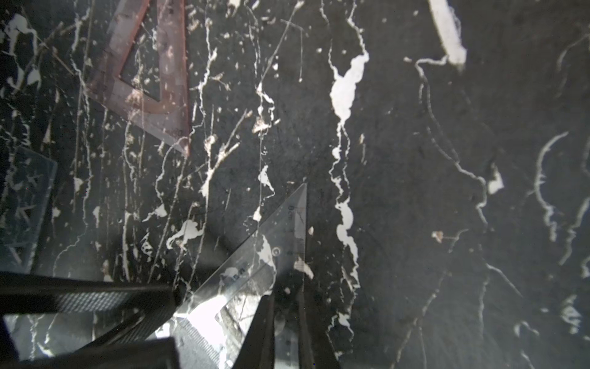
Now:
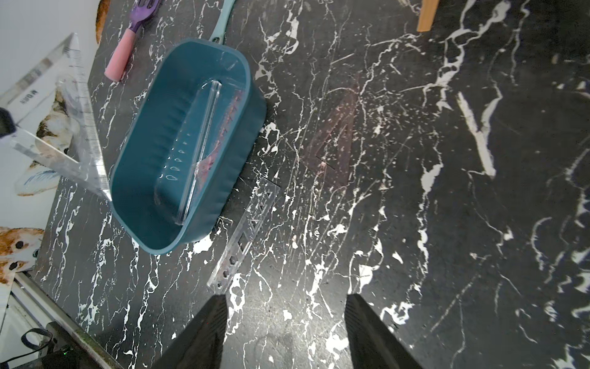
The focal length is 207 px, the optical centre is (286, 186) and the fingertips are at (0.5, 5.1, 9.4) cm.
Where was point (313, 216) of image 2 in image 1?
[135, 214]
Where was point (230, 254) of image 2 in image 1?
out of view
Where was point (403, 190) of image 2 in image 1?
[298, 125]
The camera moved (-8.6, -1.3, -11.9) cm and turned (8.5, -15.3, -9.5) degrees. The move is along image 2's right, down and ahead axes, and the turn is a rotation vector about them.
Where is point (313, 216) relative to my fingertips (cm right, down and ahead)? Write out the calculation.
Match in image 1: (135, 214)
Lens distortion: small
Corrected for the turn = (135, 214) rotated by (-8.5, 15.3, 9.5) degrees = (201, 222)
Parallax in x = 201 - 313 = -112 px
Pixels from centre = 201 - 286 = -85 px
Depth = (focal length * move right - pixels from centre * move ahead) / parallax = (207 * (-8.6) - (-85) * (-11.9)) / (-112) = (-1780.2 - 1011.5) / (-112) = -2791.7 / (-112) = 24.9 cm
Right of the camera ≈ 3.3 cm
Down from the camera ≈ 3.4 cm
Offset = (right, down, depth) - fingertips = (3.3, 3.4, 24.9) - (0.5, 5.1, 9.4) = (2.8, -1.7, 15.5) cm
Between the fingers? no
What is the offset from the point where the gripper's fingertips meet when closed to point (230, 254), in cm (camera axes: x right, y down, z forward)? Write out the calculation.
Match in image 1: out of view, so can't triangulate
Depth ≈ 28.1 cm
Right of the camera ≈ -7.6 cm
Down from the camera ≈ 8.5 cm
Offset = (right, down, depth) - fingertips = (-7.6, 8.5, 28.1) - (0.5, 5.1, 9.4) = (-8.1, 3.4, 18.7) cm
Between the fingers? no
